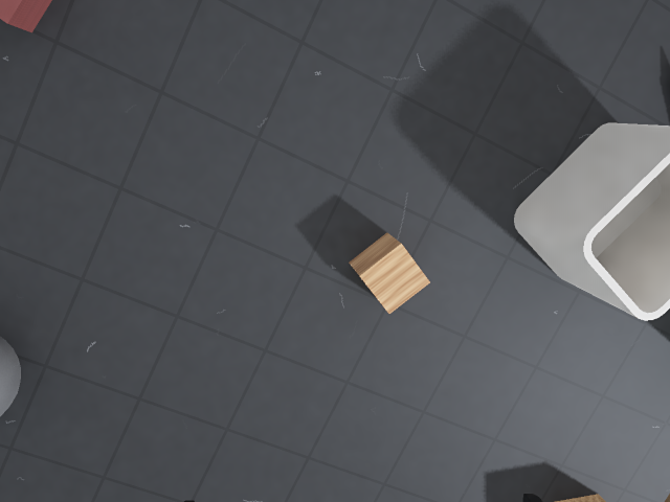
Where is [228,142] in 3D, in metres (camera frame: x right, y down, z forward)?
(-0.061, -0.062, 0.342)

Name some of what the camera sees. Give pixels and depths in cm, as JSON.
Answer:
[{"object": "block", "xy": [389, 272], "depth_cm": 34.6}, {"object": "bin", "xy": [651, 225], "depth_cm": 38.3}]

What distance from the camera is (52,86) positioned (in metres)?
0.317

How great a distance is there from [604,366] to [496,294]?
0.331 ft

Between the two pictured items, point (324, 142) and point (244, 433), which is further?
point (244, 433)

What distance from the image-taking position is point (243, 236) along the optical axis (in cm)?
35.6

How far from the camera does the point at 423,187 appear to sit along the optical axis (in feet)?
1.212

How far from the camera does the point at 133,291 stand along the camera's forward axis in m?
0.352

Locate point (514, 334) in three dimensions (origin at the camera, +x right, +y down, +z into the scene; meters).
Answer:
(0.119, 0.056, 0.406)

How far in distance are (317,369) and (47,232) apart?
18.2cm

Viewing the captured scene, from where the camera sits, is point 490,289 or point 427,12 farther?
point 490,289

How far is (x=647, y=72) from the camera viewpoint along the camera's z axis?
0.379m

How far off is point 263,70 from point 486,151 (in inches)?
5.63

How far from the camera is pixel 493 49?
1.172 feet

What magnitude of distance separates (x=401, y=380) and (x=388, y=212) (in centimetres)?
11.3

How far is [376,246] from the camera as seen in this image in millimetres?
365

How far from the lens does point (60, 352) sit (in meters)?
0.352
